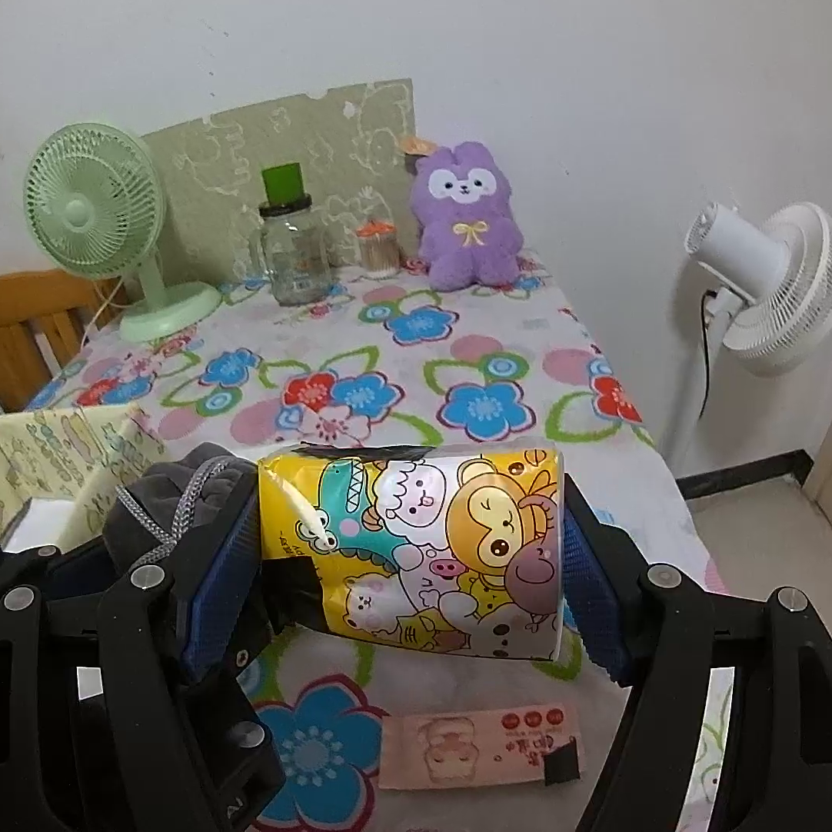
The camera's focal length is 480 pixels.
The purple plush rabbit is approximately 0.120 metres in width.
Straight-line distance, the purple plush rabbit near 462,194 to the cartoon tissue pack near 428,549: 0.562 metres.
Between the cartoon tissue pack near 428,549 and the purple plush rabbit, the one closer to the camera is the cartoon tissue pack.
